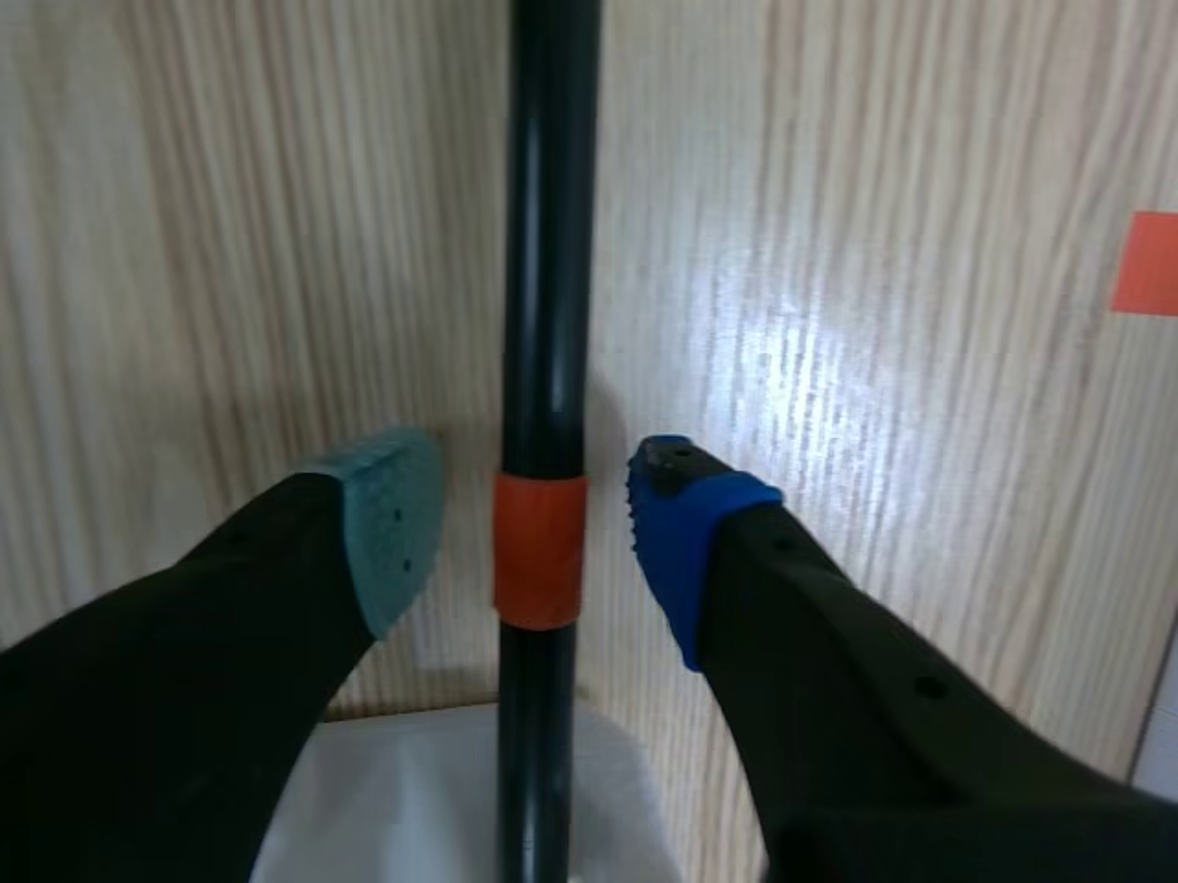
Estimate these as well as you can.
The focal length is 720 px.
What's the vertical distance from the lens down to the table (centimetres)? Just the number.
11.5
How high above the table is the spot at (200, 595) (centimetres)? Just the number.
5.6
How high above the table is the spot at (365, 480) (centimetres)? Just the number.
3.3
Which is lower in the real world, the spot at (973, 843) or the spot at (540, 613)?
spot at (540, 613)
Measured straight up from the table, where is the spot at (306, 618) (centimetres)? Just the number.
4.5
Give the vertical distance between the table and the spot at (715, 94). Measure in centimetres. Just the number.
0.0
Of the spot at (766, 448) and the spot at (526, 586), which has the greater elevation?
spot at (526, 586)
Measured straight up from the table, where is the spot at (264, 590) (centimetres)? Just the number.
5.0
